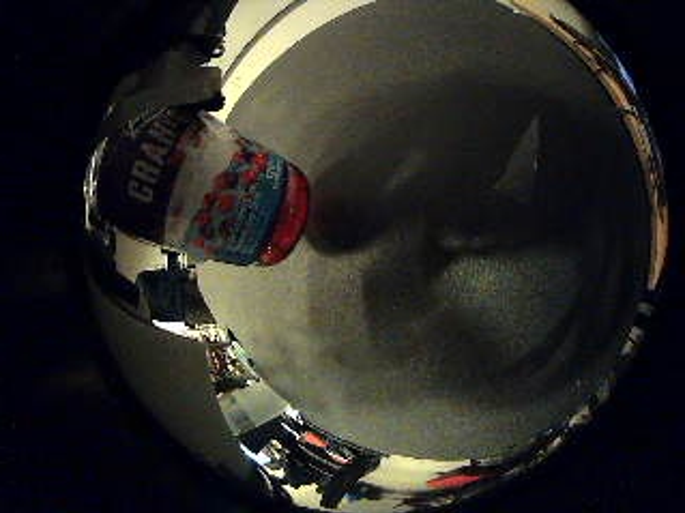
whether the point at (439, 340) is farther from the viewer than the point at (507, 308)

yes

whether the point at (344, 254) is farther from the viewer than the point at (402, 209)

yes

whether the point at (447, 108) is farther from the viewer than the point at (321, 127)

no

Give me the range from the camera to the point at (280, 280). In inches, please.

~6.4 inches

